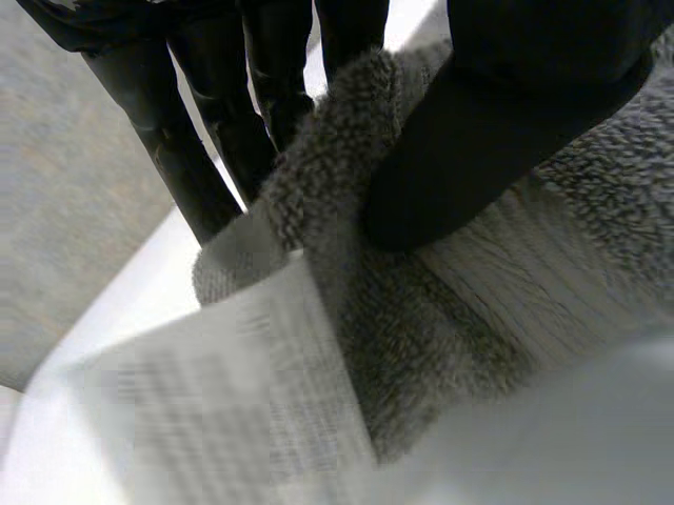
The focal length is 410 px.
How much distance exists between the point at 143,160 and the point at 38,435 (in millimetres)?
332

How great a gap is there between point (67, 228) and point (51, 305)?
0.104m

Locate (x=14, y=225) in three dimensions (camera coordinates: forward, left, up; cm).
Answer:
(48.9, 38.6, 3.6)

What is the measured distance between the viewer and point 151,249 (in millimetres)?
521

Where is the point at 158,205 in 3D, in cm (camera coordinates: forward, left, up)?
(56.0, 24.4, 6.9)

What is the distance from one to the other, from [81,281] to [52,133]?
0.187 meters

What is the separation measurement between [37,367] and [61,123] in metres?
0.316

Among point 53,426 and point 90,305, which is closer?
point 53,426

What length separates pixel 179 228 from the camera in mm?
490

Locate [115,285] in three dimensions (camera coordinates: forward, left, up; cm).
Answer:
(53.0, 28.7, -3.8)

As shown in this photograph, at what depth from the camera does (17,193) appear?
1.580 feet

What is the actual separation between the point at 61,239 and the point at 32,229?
0.032 meters

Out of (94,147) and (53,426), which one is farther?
(94,147)

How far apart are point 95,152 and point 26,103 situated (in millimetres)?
81

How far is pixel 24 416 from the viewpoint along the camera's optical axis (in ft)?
1.471

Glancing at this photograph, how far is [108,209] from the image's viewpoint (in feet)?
1.747

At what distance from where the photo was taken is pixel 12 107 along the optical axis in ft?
1.508

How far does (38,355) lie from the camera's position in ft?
1.757

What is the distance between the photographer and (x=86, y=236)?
528 millimetres

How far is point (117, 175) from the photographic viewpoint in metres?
0.527
